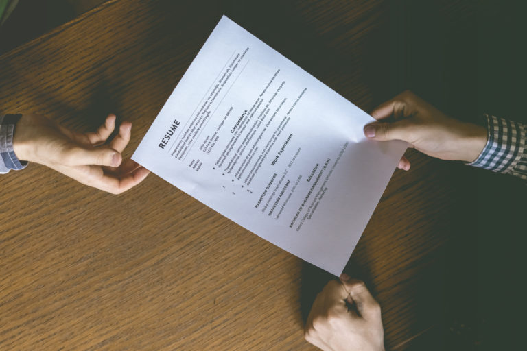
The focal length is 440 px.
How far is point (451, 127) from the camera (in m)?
0.573
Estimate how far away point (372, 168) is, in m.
0.577
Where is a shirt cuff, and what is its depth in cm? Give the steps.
Pixel: (502, 146)
Opposite edges: (494, 171), (510, 120)
Span in the image = √((510 − 494)² + (171 − 120)²) = 53 px
Real span ≈ 7.1 cm
Distance = focal length × real span ÷ span in the image = 440 × 7.1 ÷ 53 = 58.9 cm
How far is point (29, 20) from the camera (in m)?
0.770
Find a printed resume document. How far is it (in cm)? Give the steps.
Pixel: (270, 148)
Opposite edges: (179, 82), (366, 220)
Span in the image = √((366 − 179)² + (220 − 82)²) = 232 px
Real span ≈ 29.7 cm
Distance = focal length × real span ÷ span in the image = 440 × 29.7 ÷ 232 = 56.3 cm
